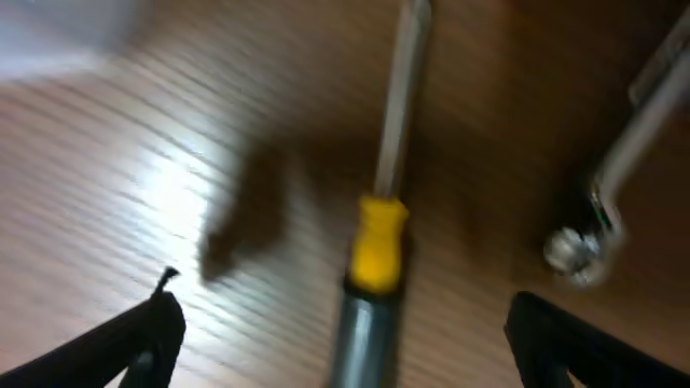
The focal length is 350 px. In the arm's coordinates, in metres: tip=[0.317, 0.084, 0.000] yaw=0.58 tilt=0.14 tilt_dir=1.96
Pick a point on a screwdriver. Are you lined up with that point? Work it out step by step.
Screwdriver: at (377, 243)
Spot straight below the gripper: (340, 316)
Gap right in the picture ≈ 0.010 m
Gap up in the picture ≈ 0.022 m
Picture right, in the arm's axes = (cos(yaw), sin(yaw)) = (cos(0.58), sin(0.58)) = (0.836, 0.548)
Picture up, in the arm's axes = (-sin(yaw), cos(yaw)) = (-0.548, 0.836)
Move = gap right × picture right + gap up × picture up = 0.010 × (0.836, 0.548) + 0.022 × (-0.548, 0.836) = (-0.004, 0.024) m
New position = tip + move = (0.317, 0.084) + (-0.004, 0.024) = (0.313, 0.108) m
Length of the move = √((-0.004)² + 0.024²) = 0.024 m
Lined up (within 0.02 m)? 0.024 ≥ 0.02, so no
